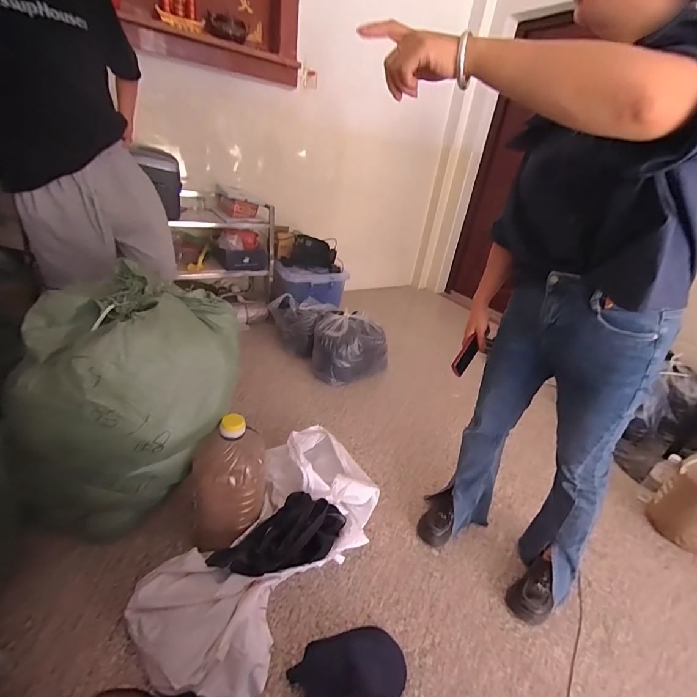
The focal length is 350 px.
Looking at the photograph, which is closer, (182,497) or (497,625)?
(497,625)

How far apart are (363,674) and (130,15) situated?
8.323 ft

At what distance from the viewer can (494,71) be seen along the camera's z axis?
0.44 m

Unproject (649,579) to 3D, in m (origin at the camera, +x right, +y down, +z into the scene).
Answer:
(0.935, 0.716, 1.082)

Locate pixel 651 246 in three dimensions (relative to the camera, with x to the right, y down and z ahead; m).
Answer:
(0.446, -0.151, 0.513)

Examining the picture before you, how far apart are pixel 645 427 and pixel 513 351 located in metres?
1.23

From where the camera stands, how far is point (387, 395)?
1.70 m

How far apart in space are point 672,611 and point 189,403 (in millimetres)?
1461

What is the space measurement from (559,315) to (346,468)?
87.2cm

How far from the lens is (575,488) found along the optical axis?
87.2 centimetres

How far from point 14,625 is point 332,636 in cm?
74.0

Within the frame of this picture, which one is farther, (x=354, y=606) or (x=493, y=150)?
(x=493, y=150)

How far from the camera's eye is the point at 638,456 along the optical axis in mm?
1482

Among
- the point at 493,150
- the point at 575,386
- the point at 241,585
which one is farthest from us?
the point at 493,150

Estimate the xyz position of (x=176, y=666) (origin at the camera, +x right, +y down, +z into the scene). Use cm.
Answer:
(-36.8, 67.9, 74.5)

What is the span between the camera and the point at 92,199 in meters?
1.04

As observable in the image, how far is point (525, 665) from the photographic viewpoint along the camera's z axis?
2.797 feet

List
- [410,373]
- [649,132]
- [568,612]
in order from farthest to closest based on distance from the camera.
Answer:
[410,373] → [568,612] → [649,132]

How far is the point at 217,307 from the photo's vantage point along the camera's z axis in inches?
36.72

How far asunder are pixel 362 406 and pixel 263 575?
2.847 ft

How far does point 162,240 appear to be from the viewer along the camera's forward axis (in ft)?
4.02

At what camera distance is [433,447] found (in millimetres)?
1464

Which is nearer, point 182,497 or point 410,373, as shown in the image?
point 182,497
